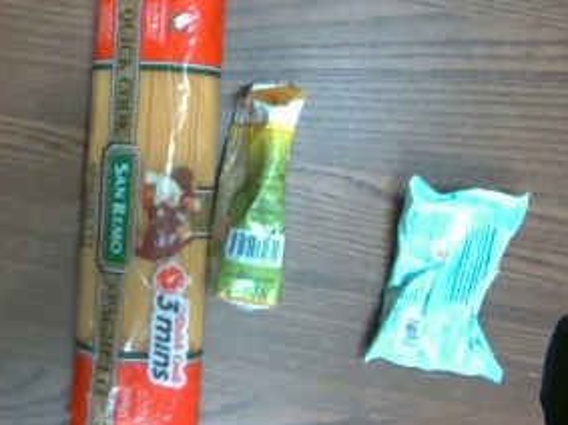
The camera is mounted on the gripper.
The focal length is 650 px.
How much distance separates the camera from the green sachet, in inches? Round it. It's 15 inches away.
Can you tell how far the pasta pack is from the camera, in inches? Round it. The camera is 16 inches from the pasta pack.
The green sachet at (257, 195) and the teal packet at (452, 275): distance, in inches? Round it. They're about 6 inches apart.
